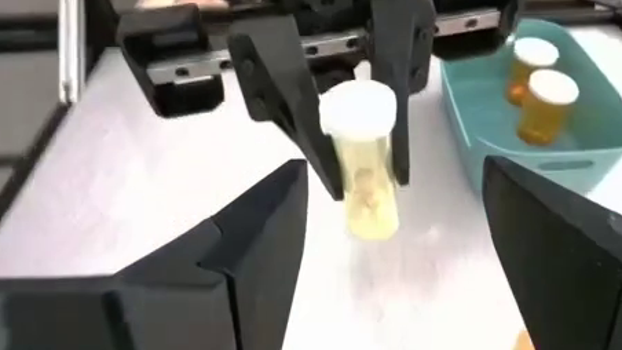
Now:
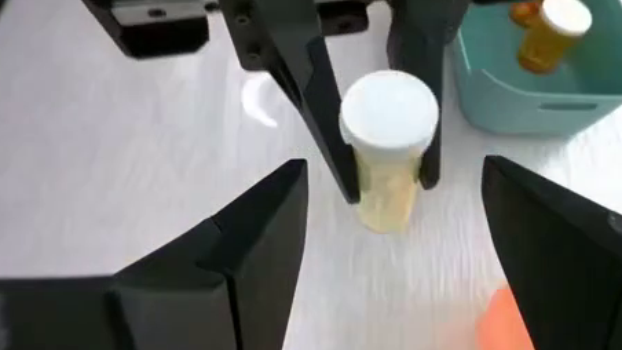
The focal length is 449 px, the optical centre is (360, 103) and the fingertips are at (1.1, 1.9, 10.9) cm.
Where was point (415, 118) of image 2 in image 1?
[380, 110]
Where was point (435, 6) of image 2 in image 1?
[396, 43]
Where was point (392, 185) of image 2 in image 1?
[371, 182]
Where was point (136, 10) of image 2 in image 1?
[166, 70]
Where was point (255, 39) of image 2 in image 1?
[259, 86]
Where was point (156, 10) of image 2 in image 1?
[181, 69]
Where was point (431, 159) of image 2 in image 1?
[400, 146]
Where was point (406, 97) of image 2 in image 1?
[373, 98]
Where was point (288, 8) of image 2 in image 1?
[281, 52]
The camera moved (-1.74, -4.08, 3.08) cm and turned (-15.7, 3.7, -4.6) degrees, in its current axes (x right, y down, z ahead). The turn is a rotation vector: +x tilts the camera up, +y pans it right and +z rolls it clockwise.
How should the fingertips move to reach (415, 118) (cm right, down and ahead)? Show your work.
Same point in image 1: (380, 110)
Lens distortion: small
Without the rotation = (380, 110) rotated by (15.7, -3.7, 4.6) degrees = (355, -15)
Parallax in y = -15 - 118 = -133 px
Pixels from centre = -15 - 103 = -118 px
Depth = (focal length * move down - pixels from centre * move ahead) / parallax = (449 * (-4.08) - (-118) * 3.08) / (-133) = (-1831.92 - (-363.44)) / (-133) = -1468.48 / (-133) = 11.0 cm
Right of the camera = (x - centre x) * depth / focal length = (415 - 360) * 11.0 / 449 = 1.3 cm
Down from the camera = (y - centre y) * depth / focal length = (118 - 103) * 11.0 / 449 = 0.4 cm
From the fingertips = (right, down, depth) - fingertips = (1.3, 0.4, 11.0) - (1.1, 1.9, 10.9) = (0.2, -1.5, 0.1) cm
Between the fingers? maybe
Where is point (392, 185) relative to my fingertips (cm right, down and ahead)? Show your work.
Same point in image 1: (371, 182)
Lens distortion: small
Without the rotation = (371, 182) rotated by (15.7, -3.7, 4.6) degrees = (341, 58)
Parallax in y = 58 - 185 = -127 px
Pixels from centre = 58 - 103 = -45 px
Depth = (focal length * move down - pixels from centre * move ahead) / parallax = (449 * (-4.08) - (-45) * 3.08) / (-127) = (-1831.92 - (-138.6)) / (-127) = -1693.32 / (-127) = 13.3 cm
Right of the camera = (x - centre x) * depth / focal length = (392 - 360) * 13.3 / 449 = 0.9 cm
Down from the camera = (y - centre y) * depth / focal length = (185 - 103) * 13.3 / 449 = 2.4 cm
From the fingertips = (right, down, depth) - fingertips = (0.9, 2.4, 13.3) - (1.1, 1.9, 10.9) = (-0.2, 0.5, 2.4) cm
Between the fingers? no
